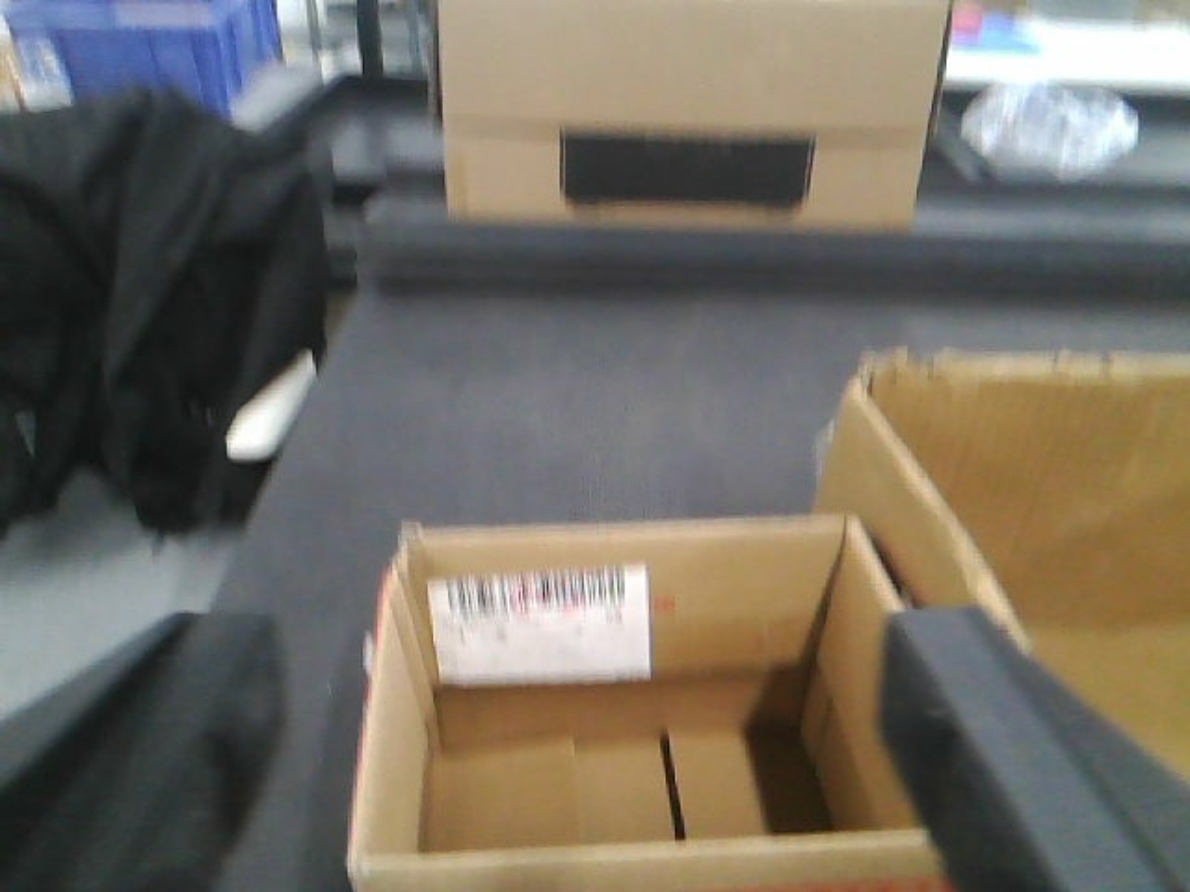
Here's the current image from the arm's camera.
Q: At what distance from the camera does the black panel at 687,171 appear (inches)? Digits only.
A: 34.6
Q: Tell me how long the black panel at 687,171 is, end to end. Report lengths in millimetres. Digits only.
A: 240
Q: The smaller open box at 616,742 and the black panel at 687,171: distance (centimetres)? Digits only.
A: 57.0
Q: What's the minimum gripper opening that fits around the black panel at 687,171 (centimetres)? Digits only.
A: 5.8
